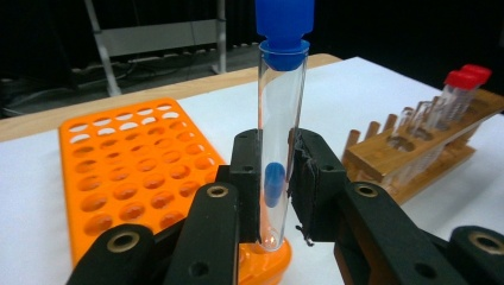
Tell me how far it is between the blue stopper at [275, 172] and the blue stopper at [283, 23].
0.051 m

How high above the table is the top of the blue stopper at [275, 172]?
0.145 m

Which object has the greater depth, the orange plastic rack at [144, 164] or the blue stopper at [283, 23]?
the orange plastic rack

